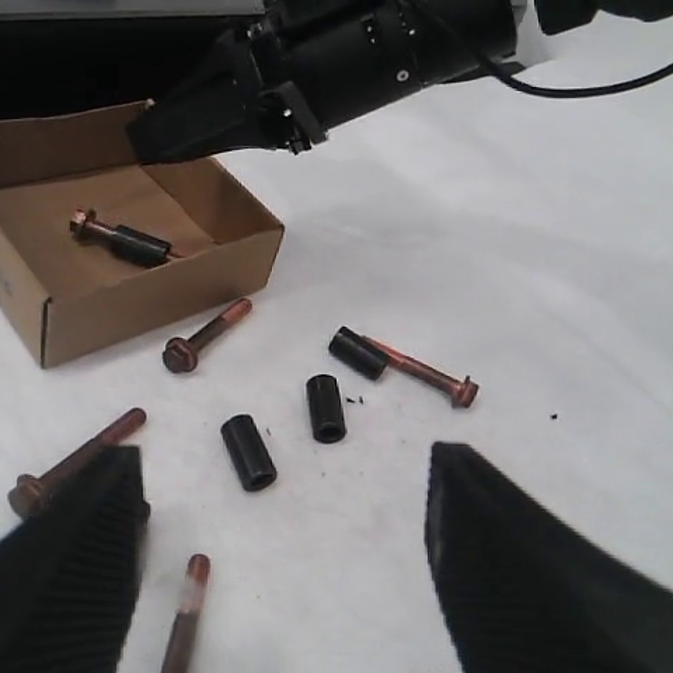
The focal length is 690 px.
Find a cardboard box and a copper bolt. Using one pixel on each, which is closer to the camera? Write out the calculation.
Cardboard box: pixel (10, 182), depth ~ 44.6 cm
Copper bolt: pixel (31, 494), depth ~ 28.8 cm
Depths: 28.8 < 44.6
Closer to the camera: copper bolt
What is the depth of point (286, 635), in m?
0.286
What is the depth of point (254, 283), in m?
0.423
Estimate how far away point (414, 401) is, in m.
0.399
